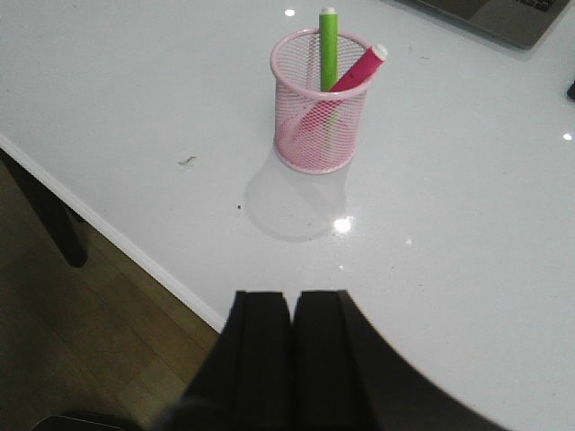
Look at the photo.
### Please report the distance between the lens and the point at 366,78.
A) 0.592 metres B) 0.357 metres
B) 0.357 metres

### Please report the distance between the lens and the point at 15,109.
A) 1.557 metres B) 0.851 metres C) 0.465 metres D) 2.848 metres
C) 0.465 metres

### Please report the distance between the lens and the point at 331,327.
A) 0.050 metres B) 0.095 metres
B) 0.095 metres

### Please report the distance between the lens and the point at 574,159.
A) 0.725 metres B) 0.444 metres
B) 0.444 metres

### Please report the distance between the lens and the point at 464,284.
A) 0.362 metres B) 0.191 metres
A) 0.362 metres

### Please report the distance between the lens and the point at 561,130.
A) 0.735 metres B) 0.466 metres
B) 0.466 metres

